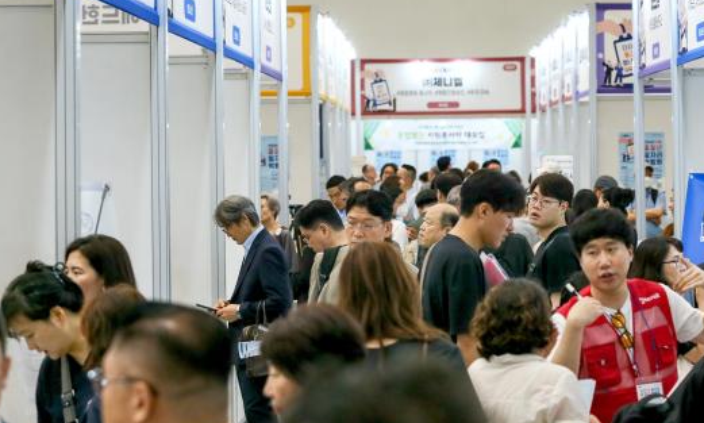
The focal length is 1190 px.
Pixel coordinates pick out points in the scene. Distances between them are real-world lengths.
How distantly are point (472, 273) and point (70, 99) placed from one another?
147 centimetres

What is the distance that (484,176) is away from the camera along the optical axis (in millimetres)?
4073

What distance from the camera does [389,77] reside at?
19.8 metres

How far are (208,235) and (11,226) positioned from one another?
2.68m

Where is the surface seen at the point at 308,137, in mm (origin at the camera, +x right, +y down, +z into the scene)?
(-451, -776, 12472)

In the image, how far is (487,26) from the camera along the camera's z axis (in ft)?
71.0

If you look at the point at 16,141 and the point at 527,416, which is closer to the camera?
the point at 527,416

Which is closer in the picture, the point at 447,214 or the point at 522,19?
the point at 447,214

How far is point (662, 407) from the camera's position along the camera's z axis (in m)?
3.17

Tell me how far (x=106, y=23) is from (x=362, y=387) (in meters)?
4.98

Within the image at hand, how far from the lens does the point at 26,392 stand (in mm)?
4354

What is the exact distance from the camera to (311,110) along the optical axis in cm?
1205

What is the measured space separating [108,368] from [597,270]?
1.95 m

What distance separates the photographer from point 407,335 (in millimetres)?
2914

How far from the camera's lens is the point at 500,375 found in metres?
3.05

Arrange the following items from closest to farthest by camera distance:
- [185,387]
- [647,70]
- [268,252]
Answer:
[185,387]
[268,252]
[647,70]

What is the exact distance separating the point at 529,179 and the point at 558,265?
15280 mm

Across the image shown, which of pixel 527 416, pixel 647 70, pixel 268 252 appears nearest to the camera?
pixel 527 416

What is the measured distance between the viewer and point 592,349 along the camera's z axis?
3.50 meters

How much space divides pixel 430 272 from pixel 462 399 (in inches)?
116

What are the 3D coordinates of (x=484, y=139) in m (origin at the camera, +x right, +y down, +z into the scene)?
(2.49, -1.34, 22.38)

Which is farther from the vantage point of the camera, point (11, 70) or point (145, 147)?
point (145, 147)

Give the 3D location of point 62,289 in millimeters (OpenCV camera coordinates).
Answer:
(-791, 214, 3285)
